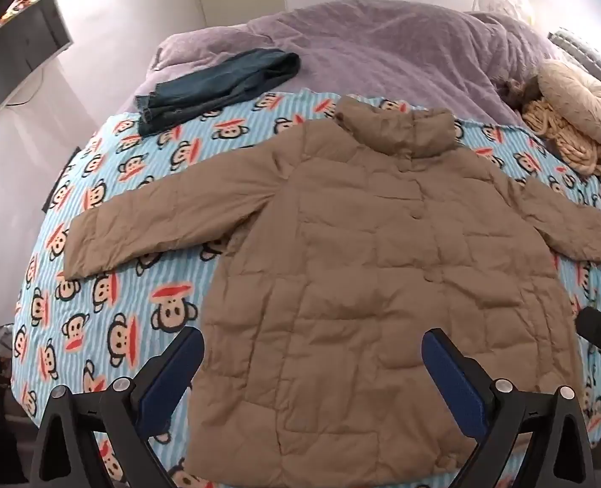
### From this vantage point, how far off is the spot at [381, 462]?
0.183 meters

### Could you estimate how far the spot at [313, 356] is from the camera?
0.261 meters

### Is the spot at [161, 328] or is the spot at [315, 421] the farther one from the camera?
The spot at [161, 328]

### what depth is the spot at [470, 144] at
0.464 meters

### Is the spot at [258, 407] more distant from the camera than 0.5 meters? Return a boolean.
False

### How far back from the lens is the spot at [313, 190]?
0.367 meters

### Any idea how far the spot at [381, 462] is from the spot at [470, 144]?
0.606 meters

